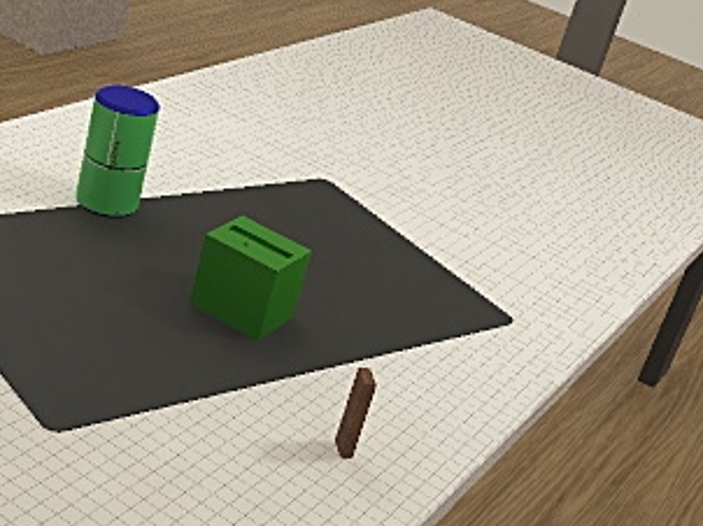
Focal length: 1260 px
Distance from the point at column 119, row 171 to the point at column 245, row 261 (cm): 20.2cm
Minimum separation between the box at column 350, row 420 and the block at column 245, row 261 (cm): 14.1cm
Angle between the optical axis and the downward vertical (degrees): 63 deg
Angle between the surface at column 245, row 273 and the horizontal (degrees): 90 deg
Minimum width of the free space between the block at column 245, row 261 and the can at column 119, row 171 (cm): 13.7cm
